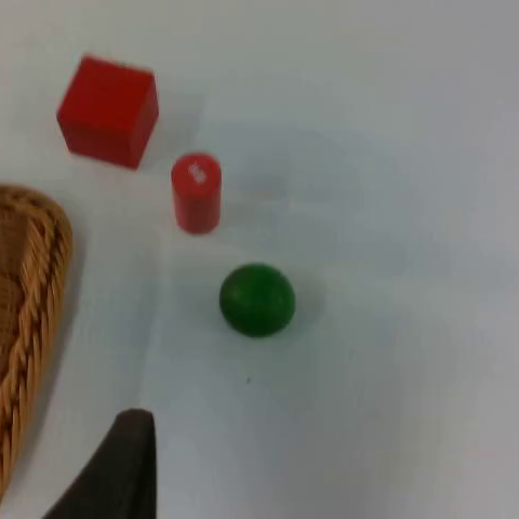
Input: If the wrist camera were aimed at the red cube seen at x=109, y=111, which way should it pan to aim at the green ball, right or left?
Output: right
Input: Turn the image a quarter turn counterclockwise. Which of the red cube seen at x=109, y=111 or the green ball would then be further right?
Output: the green ball
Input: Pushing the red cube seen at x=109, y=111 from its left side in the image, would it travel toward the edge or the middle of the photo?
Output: the middle
